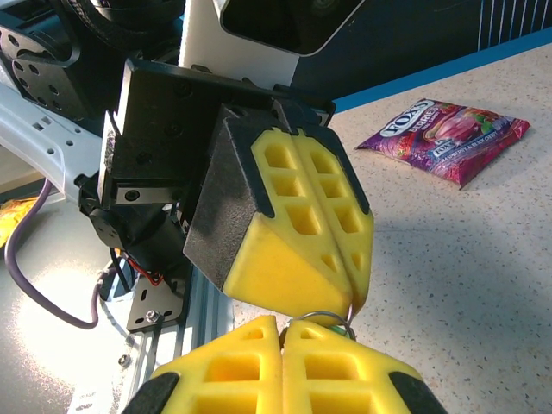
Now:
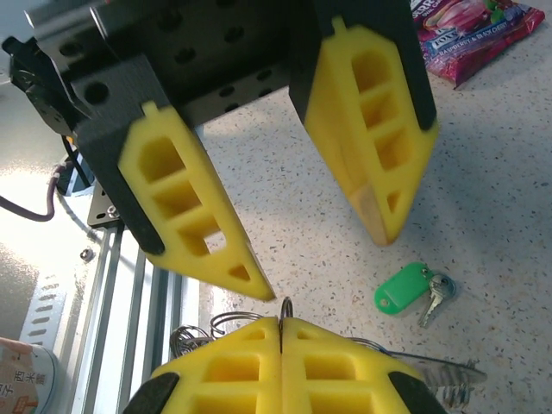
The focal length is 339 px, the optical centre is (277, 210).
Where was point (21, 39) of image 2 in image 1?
[88, 174]
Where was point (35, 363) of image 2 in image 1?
out of view
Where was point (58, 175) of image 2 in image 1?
[101, 282]
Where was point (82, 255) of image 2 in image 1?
[120, 361]
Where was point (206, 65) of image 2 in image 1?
moved
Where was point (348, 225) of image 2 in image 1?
[376, 324]
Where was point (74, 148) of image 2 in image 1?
[118, 256]
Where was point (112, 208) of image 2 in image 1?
[151, 312]
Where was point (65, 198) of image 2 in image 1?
[106, 304]
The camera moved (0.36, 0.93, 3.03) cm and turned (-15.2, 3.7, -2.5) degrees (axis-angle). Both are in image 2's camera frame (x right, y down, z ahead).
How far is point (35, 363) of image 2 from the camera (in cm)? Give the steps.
Same point in image 1: out of view, so can't triangulate
Estimated depth: about 25.9 cm
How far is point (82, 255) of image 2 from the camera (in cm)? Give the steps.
Same point in image 1: (120, 361)
Lens distortion: small
Corrected for the turn = (120, 361) rotated by (15.2, -3.7, 2.5) degrees = (101, 259)
Disparity in x = 101 - 82 = 19 px
Pixels from centre = 101 - 277 = -176 px
Depth = (focal length * move right - pixels from centre * move ahead) / disparity = (339 * 0.36 - (-176) * 3.03) / 19 = (122.04 - (-533.28)) / 19 = 655.32 / 19 = 34.5 cm
